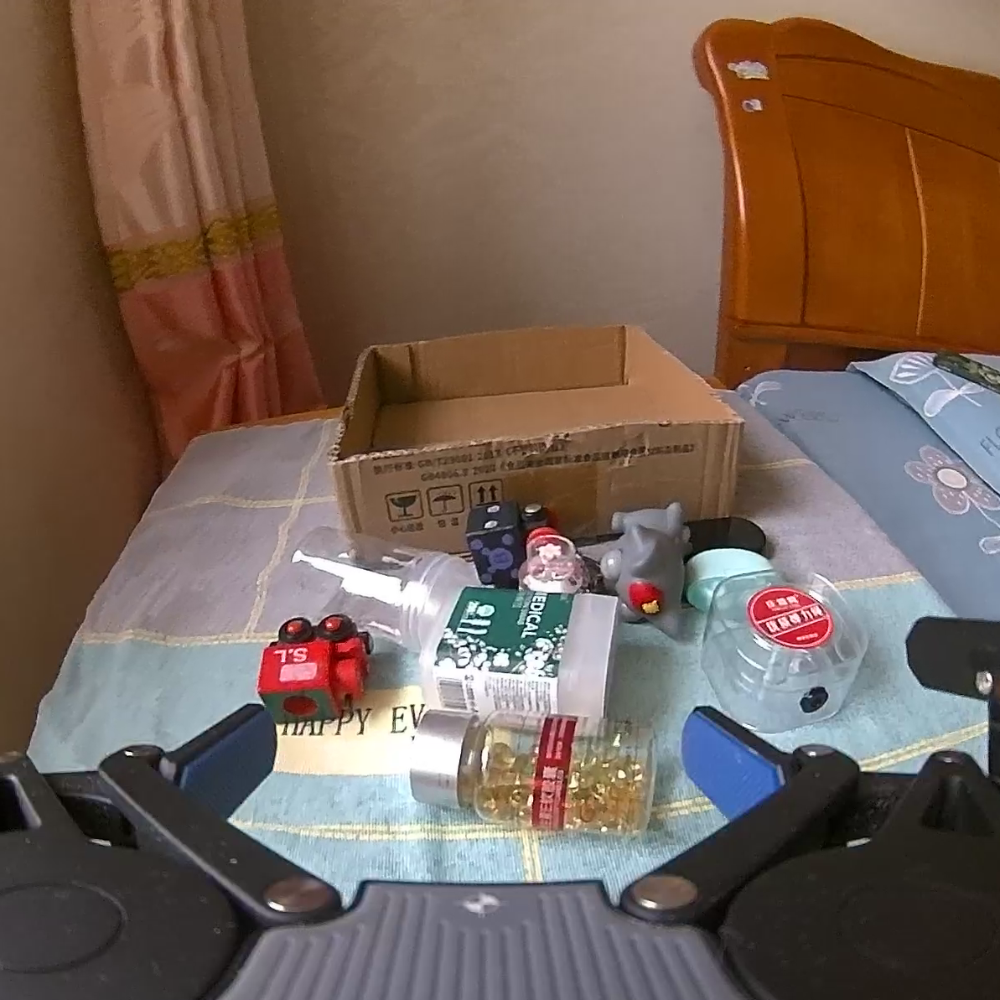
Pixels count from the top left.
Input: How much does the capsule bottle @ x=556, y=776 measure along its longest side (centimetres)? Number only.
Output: 9.1
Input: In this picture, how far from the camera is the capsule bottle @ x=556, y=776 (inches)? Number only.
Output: 8.4
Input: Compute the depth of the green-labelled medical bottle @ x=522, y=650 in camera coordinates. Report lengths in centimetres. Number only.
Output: 26.2
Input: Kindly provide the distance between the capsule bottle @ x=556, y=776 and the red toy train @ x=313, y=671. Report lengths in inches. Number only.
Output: 5.0
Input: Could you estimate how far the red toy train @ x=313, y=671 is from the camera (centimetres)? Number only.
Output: 28.1
